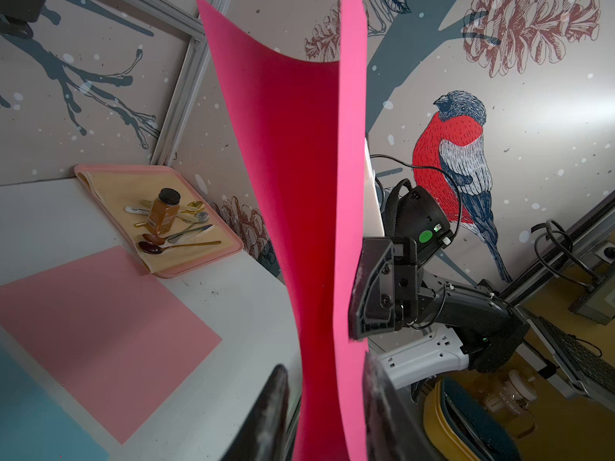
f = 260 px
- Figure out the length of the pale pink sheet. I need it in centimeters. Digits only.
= 29.5
